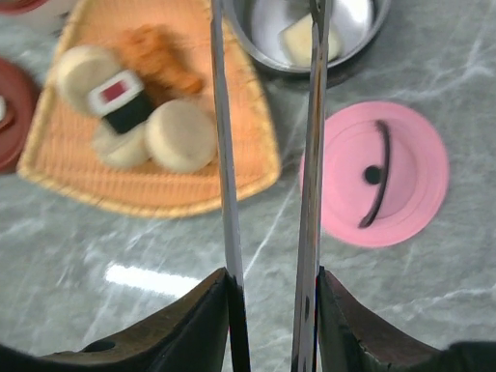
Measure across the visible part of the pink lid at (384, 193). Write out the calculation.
Real span ≈ 11.9 cm
Endpoints: (382, 246), (389, 103)
Span in the image = sqrt((389 - 382)^2 + (246 - 103)^2) = 143 px
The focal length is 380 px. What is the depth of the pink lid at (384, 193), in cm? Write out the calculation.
Depth = focal length * real span / span in the image = 380 * 11.9 / 143 = 31.6 cm
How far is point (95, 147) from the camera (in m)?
0.32
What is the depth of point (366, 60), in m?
0.33
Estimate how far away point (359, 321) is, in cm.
9.2
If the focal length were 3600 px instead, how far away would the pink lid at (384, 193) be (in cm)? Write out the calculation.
Depth = focal length * real span / span in the image = 3600 * 11.9 / 143 = 299.6 cm
